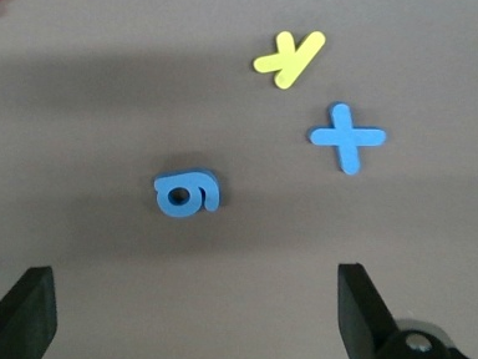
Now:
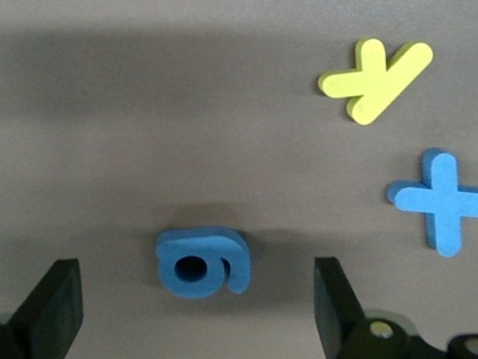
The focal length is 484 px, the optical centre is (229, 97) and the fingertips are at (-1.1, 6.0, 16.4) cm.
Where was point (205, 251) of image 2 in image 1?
[187, 183]
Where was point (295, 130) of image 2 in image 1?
[240, 97]
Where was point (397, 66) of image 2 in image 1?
[302, 48]
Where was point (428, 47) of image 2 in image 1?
[321, 34]
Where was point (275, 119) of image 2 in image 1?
[226, 90]
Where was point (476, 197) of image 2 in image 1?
[365, 132]
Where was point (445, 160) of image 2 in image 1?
[341, 108]
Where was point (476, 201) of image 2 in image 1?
[366, 134]
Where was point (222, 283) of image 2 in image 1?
[201, 204]
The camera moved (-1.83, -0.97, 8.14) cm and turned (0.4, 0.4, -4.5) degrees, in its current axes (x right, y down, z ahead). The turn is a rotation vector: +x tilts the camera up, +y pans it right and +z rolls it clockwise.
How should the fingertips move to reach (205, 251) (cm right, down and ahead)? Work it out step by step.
Match in image 1: (187, 183)
Lens distortion: small
Without the rotation = (187, 183) rotated by (-0.4, -0.4, 4.5) degrees = (177, 183)
Parallax in y = 183 - 251 = -68 px
Pixels from centre = 183 - 97 = 86 px
Depth = (focal length · move down - pixels from centre · move ahead) / parallax = (484 · (-0.97) - 86 · 8.14) / (-68) = (-469.48 - 700.04) / (-68) = -1169.52 / (-68) = 17.2 cm
Right of the camera = (x - centre x) · depth / focal length = (205 - 229) · 17.2 / 484 = -0.9 cm
Down from the camera = (y - centre y) · depth / focal length = (251 - 97) · 17.2 / 484 = 5.5 cm
Offset = (right, down, depth) - fingertips = (-0.9, 5.5, 17.2) - (-1.1, 6.0, 16.4) = (0.2, -0.5, 0.8) cm
Between the fingers? maybe
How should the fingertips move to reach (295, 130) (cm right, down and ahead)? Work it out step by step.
Match in image 1: (240, 97)
Lens distortion: small
Without the rotation = (240, 97) rotated by (-0.4, -0.4, 4.5) degrees = (236, 101)
Parallax in x = 236 - 295 = -59 px
Pixels from centre = 236 - 229 = 7 px
Depth = (focal length · move right - pixels from centre · move ahead) / parallax = (484 · (-1.83) - 7 · 8.14) / (-59) = (-885.72 - 56.98) / (-59) = -942.7 / (-59) = 16.0 cm
Right of the camera = (x - centre x) · depth / focal length = (295 - 229) · 16.0 / 484 = 2.2 cm
Down from the camera = (y - centre y) · depth / focal length = (130 - 97) · 16.0 / 484 = 1.1 cm
Offset = (right, down, depth) - fingertips = (2.2, 1.1, 16.0) - (-1.1, 6.0, 16.4) = (3.3, -4.9, -0.4) cm
Between the fingers? no
